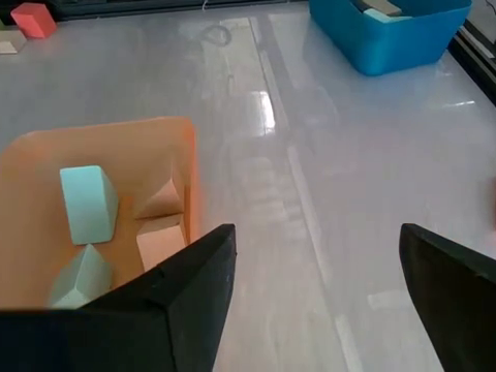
1. If the image were rotated a full 360 degrees, which side would the pale green block near column 89, row 192 be on, right or left?
Left
2. Scanning the camera image from right to left, does the tan block near column 160, row 238 show up earlier than the gripper?
No
